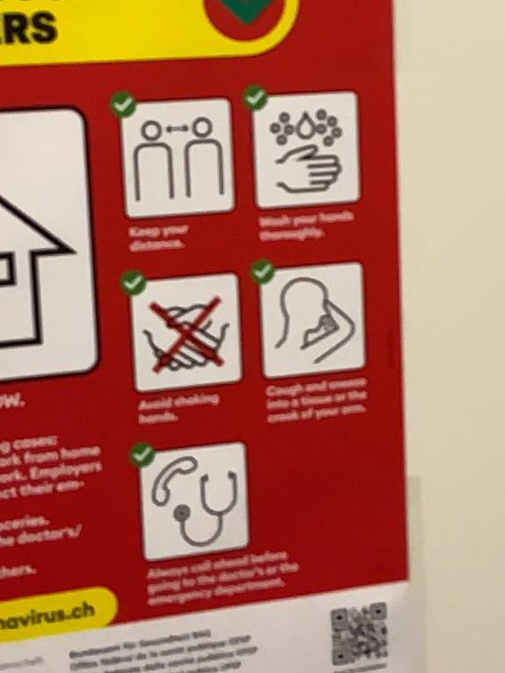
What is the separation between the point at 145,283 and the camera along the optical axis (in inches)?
26.0

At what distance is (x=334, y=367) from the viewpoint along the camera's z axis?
2.26ft

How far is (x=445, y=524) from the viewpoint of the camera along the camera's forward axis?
0.73 metres

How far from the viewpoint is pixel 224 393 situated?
68cm

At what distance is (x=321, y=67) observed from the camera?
0.66 m

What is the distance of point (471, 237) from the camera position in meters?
0.69

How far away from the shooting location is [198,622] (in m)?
0.71

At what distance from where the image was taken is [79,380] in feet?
2.17
